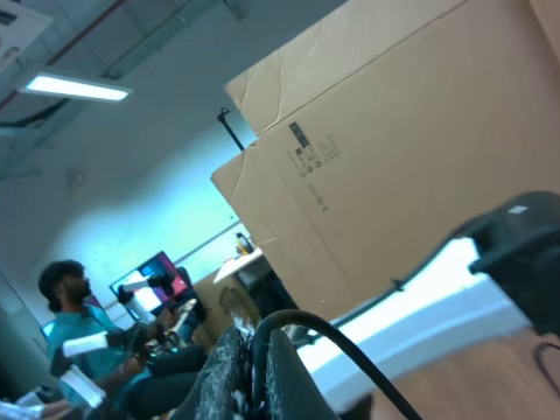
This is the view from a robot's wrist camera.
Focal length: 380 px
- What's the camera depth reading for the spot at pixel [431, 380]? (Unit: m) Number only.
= 0.87
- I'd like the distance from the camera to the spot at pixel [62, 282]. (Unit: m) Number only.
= 2.14
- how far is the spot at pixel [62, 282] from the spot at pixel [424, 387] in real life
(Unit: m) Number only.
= 2.04
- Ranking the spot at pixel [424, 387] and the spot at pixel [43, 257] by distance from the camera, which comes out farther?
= spot at pixel [43, 257]
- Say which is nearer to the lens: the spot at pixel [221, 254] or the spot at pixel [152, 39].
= spot at pixel [152, 39]
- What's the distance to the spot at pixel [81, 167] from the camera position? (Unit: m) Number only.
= 3.91
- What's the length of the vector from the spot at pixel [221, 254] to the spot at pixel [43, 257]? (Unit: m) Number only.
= 2.08
